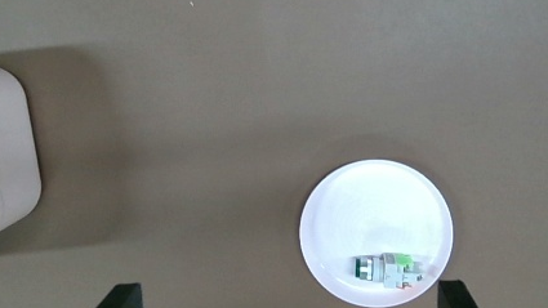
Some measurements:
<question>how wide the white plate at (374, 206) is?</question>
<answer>182 mm</answer>
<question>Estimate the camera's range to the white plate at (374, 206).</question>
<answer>608 mm</answer>
